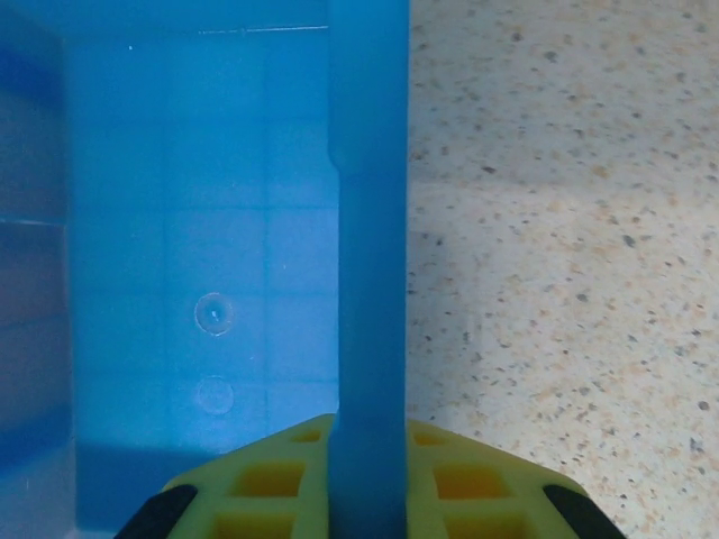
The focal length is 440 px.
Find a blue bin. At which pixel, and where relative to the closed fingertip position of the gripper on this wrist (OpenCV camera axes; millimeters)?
[203, 282], offset (-63, -31, 80)

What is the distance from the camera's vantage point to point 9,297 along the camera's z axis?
6.06 inches

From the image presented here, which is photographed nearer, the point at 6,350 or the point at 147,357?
the point at 6,350

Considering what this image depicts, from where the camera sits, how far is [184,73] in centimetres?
16.6

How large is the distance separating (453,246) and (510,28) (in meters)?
0.08

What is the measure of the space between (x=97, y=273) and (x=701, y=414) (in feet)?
0.79

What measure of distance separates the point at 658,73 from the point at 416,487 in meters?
0.17

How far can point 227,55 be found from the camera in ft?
0.54

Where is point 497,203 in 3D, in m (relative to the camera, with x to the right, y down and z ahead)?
(0.051, -0.026, 0.164)

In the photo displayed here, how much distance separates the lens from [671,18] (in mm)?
155

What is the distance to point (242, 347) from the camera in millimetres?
174

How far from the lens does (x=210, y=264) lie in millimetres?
172

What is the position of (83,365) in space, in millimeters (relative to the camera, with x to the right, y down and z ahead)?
(-115, 38, 181)

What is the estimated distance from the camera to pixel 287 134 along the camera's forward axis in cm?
16.4

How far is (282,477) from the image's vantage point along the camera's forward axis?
0.225 ft

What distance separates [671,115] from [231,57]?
162 mm
